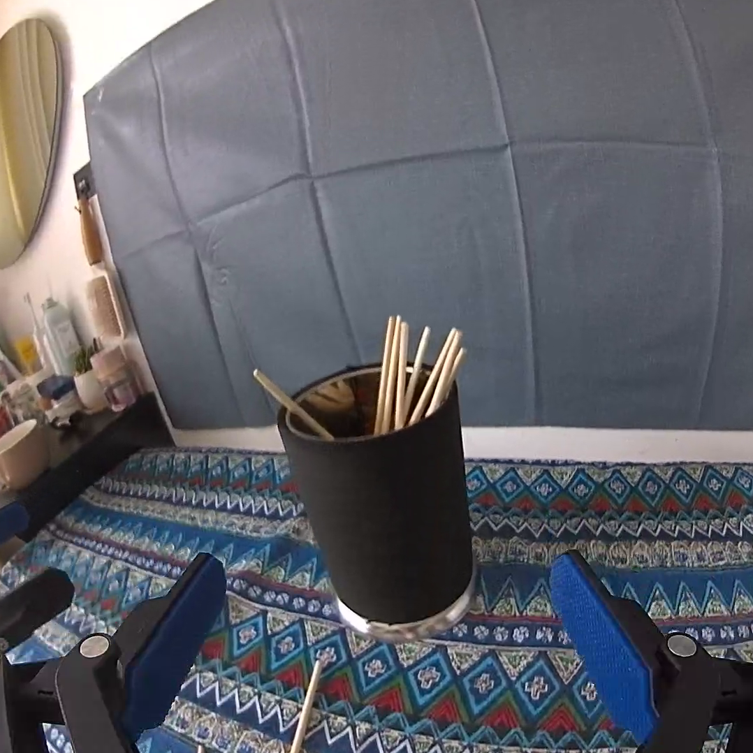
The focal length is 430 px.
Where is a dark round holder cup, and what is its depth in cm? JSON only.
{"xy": [385, 501], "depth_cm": 23.1}
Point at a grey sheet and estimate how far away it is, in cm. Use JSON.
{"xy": [656, 189], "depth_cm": 29.2}
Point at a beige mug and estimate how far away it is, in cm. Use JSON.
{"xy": [20, 454], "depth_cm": 43.1}
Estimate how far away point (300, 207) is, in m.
0.418
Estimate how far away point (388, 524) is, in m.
0.239
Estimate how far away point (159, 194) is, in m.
0.458
